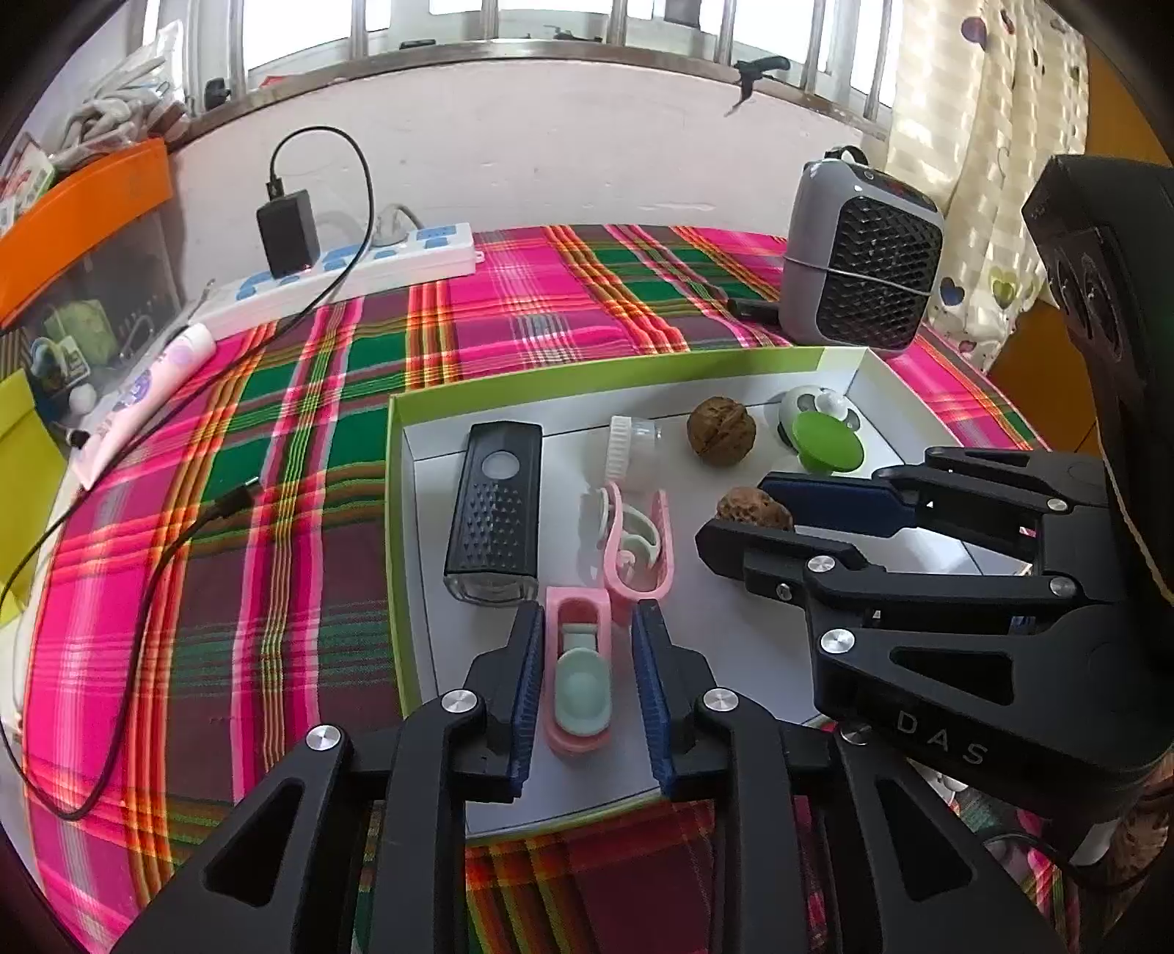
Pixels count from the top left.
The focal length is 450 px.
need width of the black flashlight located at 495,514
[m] 0.027 metres.
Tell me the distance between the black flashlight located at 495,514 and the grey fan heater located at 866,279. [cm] 25.3 centimetres.
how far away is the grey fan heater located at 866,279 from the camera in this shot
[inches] 8.4 inches.
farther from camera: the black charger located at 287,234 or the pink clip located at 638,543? The black charger.
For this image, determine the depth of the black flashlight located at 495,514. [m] 0.136 metres.
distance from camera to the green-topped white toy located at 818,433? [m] 0.160 metres.
